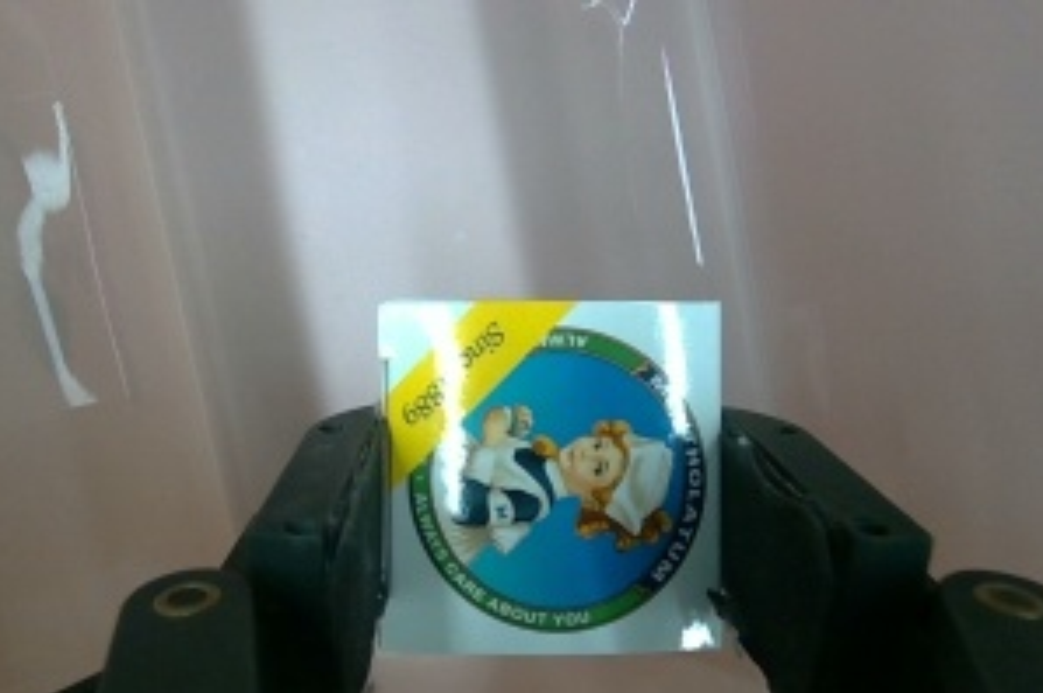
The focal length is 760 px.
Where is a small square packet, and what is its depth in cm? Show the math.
Position in the image: (551, 393)
Edge pixels: (549, 302), (549, 652)
Size in the image = 652 − 302 = 350 px
True size ≈ 4.5 cm
Depth = focal length × true size / size in the image = 760 × 4.5 / 350 = 9.8 cm
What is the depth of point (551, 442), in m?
0.098
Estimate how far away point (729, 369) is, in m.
0.196
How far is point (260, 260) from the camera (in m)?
0.189
